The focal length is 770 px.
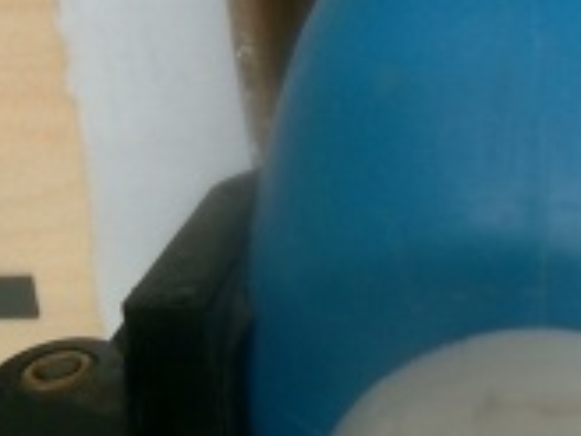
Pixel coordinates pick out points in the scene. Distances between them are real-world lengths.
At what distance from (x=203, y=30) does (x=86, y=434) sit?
0.866 feet

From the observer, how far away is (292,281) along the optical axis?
0.262 ft

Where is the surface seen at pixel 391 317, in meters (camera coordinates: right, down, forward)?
(0.010, 0.009, 0.073)

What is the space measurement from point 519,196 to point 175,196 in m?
0.277

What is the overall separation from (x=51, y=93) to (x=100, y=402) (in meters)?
0.306

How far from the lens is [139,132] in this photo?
335mm

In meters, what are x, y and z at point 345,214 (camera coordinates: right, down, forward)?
(0.006, 0.000, 0.077)

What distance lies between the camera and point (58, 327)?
391mm

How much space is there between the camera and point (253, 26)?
0.449ft

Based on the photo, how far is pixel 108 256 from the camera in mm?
355

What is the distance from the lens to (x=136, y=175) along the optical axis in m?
0.341

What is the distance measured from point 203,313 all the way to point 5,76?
314mm

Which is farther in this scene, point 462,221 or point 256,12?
point 256,12

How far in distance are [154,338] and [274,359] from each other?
1.2 centimetres

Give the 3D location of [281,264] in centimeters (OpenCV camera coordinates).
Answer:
(-0.1, 0.5, 8.1)

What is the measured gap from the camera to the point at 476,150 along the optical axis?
71 millimetres

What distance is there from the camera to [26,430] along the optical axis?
0.069 metres

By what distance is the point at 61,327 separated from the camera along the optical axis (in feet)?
1.282

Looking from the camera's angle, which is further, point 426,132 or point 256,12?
point 256,12
